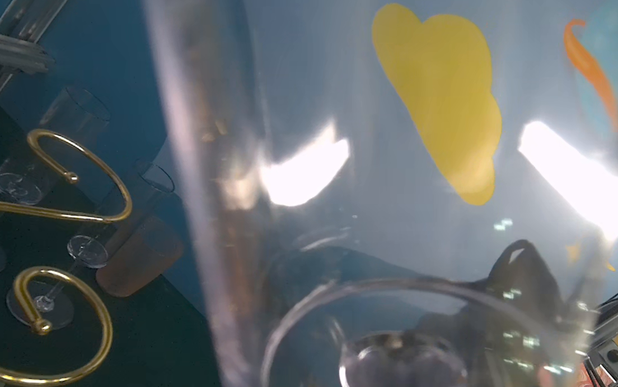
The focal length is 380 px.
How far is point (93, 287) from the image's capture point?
2.076 ft

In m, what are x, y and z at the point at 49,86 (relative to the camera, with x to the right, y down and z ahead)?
(-0.430, -0.157, 0.809)

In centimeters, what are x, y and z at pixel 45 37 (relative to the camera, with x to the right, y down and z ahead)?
(-42.1, -22.7, 80.0)

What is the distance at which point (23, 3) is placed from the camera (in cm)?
76.4

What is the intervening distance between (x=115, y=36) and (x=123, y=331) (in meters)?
0.459

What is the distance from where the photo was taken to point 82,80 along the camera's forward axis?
2.625ft

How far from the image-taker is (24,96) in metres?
0.817

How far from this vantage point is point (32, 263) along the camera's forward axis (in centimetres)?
59.5

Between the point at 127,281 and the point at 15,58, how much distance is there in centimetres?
38.6

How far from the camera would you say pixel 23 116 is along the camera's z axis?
82.3 centimetres

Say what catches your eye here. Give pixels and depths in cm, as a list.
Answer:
- brown cup (138, 259): 62.4 cm

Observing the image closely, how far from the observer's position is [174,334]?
67.3 centimetres

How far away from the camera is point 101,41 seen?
0.781 meters

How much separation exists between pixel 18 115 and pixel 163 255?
1.309 ft
